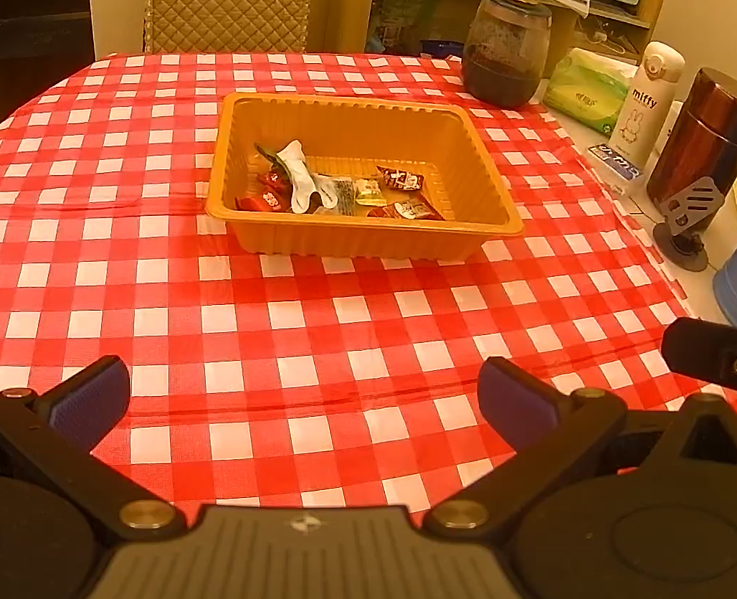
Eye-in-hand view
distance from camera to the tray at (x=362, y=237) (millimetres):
456
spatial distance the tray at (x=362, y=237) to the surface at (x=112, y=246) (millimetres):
225
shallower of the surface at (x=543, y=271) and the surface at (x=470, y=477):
surface at (x=470, y=477)
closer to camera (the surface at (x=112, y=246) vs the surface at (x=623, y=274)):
surface at (x=112, y=246)
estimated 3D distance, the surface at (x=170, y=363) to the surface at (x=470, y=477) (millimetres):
234
